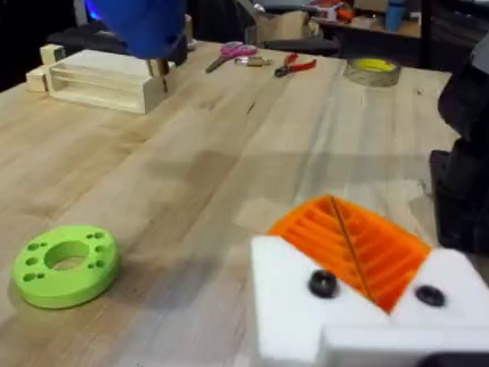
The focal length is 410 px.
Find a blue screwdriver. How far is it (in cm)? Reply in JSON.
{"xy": [138, 15], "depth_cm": 19.5}
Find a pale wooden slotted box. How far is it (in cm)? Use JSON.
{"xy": [99, 81], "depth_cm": 67.7}
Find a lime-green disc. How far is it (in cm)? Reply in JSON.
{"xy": [66, 267], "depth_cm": 37.5}
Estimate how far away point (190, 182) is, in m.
0.500
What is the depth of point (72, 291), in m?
0.333
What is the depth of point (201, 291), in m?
0.362
